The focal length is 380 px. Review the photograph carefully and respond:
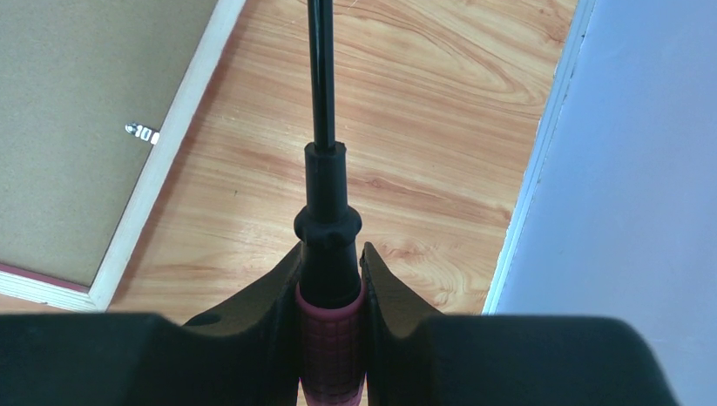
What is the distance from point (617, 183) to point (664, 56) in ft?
0.37

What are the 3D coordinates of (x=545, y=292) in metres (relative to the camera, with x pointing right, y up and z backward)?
(0.192, -0.091, -0.385)

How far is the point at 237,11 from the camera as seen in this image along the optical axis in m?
0.24

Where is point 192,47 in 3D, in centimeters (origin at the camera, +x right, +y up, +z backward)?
(-10.8, 10.1, -24.0)

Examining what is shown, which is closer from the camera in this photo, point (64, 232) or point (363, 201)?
point (64, 232)

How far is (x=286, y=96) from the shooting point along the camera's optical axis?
0.27 meters

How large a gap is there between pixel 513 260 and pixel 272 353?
0.35 metres

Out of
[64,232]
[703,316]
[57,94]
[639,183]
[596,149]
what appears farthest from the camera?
[596,149]

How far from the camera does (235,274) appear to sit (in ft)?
0.94

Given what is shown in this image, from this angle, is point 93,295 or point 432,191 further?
point 432,191

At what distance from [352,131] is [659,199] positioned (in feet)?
0.83

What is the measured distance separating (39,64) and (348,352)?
0.807 feet

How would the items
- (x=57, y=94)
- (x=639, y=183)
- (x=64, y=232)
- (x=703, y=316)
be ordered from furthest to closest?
(x=639, y=183), (x=703, y=316), (x=64, y=232), (x=57, y=94)

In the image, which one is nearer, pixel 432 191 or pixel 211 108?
pixel 211 108

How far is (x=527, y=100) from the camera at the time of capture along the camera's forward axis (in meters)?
0.34

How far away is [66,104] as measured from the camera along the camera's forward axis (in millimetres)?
221

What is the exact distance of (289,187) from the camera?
0.942 ft

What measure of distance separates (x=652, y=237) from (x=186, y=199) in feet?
1.19

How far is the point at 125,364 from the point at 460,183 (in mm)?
324

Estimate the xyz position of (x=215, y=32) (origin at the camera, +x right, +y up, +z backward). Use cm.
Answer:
(-9.4, 11.2, -24.3)

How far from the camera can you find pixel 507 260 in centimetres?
37.5

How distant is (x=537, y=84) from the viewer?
0.34 metres

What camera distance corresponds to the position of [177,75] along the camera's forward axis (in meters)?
0.24
